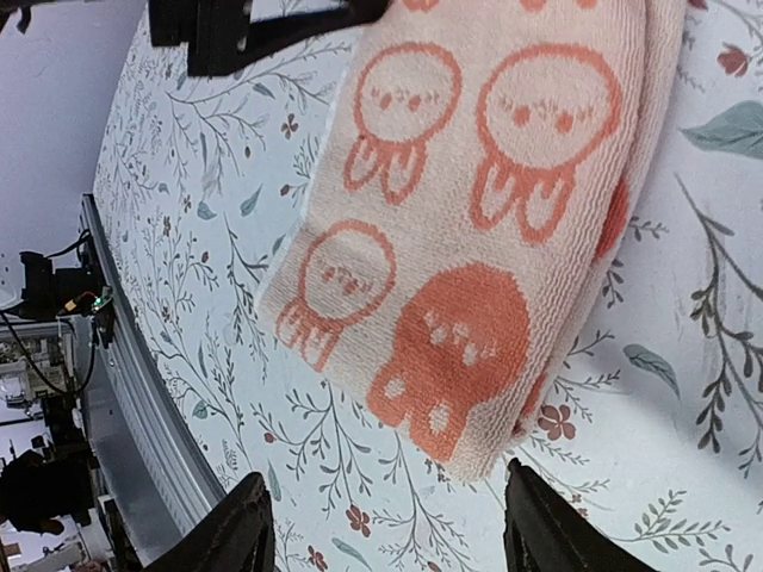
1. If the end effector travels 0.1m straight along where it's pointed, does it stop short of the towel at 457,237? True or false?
False.
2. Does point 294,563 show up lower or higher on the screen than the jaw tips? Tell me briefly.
Point 294,563 is lower in the 2D image.
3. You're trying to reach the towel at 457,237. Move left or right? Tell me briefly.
Right for the towel at 457,237.
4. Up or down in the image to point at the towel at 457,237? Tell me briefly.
Looks like up.
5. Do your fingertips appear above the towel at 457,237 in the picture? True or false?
False.
